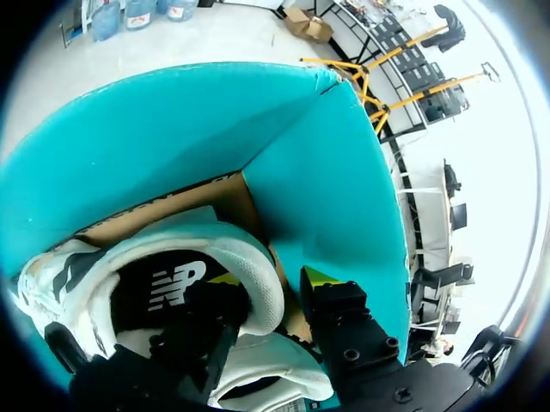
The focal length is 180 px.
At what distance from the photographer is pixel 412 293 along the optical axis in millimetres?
1378

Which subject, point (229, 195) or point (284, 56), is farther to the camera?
point (284, 56)

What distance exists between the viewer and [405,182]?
7.218 ft

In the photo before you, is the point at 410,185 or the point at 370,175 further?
the point at 410,185

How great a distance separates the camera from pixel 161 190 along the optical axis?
0.12 metres

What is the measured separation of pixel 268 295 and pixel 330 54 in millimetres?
2769

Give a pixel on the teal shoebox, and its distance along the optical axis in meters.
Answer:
(171, 129), 0.055 meters

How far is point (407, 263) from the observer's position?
0.255ft

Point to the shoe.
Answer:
[129, 258]

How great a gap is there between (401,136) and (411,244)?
1.60 metres

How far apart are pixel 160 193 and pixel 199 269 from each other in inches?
2.68

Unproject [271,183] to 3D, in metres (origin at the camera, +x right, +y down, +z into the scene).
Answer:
(-0.004, -0.016, 0.153)

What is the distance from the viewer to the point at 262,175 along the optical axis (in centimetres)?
16.0

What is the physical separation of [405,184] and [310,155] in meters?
2.83

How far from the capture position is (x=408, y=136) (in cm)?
183.5

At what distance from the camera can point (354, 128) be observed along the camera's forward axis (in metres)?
0.08

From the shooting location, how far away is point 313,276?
0.315 feet

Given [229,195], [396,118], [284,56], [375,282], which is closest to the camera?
[375,282]

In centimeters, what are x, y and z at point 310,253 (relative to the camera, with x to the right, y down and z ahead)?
(2.8, 4.3, 14.6)
